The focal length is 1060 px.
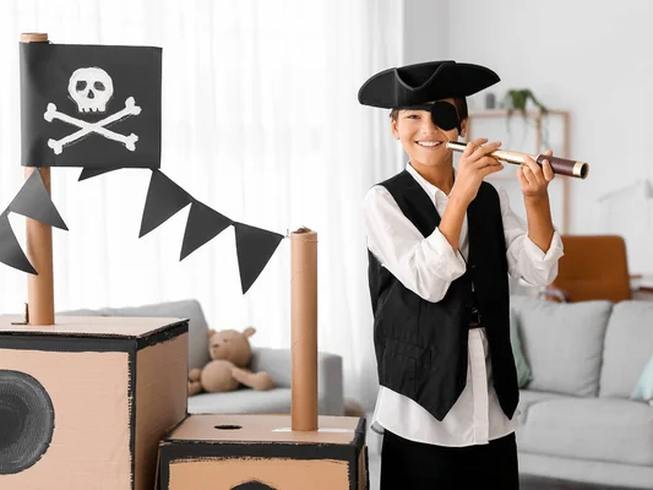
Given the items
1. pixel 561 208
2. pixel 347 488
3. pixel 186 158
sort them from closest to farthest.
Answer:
pixel 347 488 → pixel 186 158 → pixel 561 208

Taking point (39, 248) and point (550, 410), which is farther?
point (550, 410)

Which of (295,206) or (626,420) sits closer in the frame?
(626,420)

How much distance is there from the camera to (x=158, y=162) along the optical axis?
1.57 meters

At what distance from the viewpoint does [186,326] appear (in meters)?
1.71

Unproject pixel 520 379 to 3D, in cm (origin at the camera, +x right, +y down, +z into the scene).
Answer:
(87, 60, 474)

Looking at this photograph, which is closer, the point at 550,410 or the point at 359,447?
the point at 359,447

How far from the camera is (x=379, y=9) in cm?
632

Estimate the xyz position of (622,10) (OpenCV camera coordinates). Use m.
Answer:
(1.91, -1.51, 6.77)

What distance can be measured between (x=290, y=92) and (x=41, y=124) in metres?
4.30

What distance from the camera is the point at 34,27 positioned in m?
4.61

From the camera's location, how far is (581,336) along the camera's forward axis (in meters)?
4.74

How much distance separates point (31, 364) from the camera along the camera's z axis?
4.82 feet

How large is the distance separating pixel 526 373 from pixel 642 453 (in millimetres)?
805

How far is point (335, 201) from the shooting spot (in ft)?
19.7

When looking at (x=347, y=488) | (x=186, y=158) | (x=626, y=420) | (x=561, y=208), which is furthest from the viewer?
(x=561, y=208)

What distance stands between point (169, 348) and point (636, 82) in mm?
5755

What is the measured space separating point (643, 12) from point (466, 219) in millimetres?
5411

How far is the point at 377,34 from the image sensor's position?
6.28 meters

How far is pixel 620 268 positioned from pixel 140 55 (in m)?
4.88

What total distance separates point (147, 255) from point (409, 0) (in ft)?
9.12

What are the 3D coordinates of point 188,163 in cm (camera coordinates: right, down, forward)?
(-70, -41, 533)

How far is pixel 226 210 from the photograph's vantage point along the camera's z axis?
547cm
